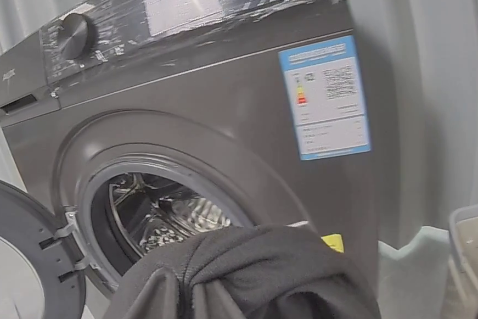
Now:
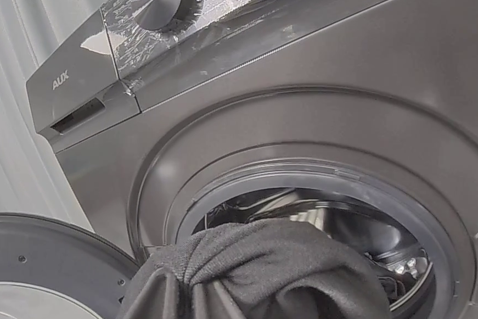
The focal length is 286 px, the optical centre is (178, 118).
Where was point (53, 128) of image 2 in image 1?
[1, 108]
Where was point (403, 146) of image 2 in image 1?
[218, 159]
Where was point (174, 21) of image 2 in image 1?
[82, 55]
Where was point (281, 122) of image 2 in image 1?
[144, 130]
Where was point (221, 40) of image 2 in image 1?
[109, 72]
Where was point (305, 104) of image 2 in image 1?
[158, 121]
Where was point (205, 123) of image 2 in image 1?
[100, 123]
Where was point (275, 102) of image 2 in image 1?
[141, 117]
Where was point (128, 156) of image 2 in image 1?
[52, 138]
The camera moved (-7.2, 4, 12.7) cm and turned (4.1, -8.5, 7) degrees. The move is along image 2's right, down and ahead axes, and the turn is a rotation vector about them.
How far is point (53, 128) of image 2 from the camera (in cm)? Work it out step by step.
Match in image 1: (1, 108)
Lens distortion: too large to triangulate
Depth by eye ≈ 39.3 cm
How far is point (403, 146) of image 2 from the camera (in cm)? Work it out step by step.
Match in image 1: (218, 159)
Lens distortion: too large to triangulate
Depth by eye ≈ 18.3 cm
